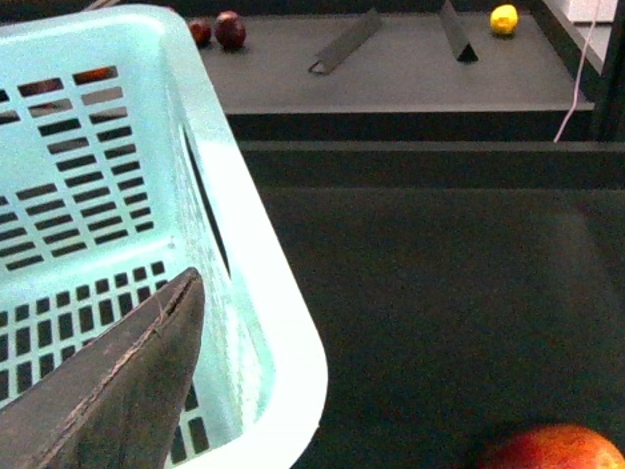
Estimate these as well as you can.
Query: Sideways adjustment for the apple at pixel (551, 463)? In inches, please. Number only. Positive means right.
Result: 5.0
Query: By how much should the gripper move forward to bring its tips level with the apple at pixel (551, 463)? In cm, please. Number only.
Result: 16.7
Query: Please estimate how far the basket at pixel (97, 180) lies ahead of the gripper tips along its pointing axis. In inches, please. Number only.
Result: 9.1
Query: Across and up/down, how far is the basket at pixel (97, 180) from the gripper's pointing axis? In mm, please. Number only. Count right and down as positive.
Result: (-198, 114)
